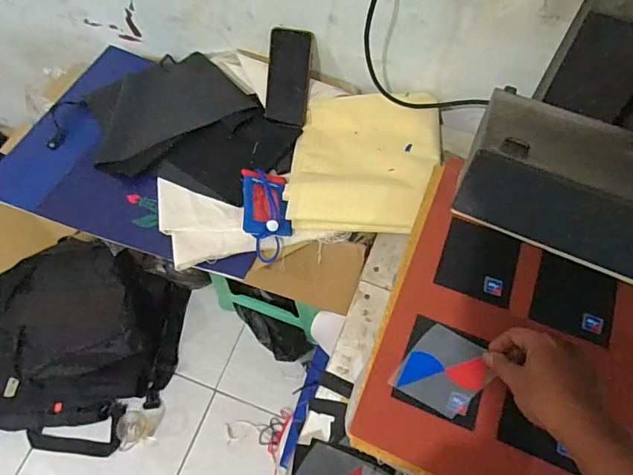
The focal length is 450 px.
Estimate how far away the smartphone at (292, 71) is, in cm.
82.1
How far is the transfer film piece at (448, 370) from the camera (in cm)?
49.1
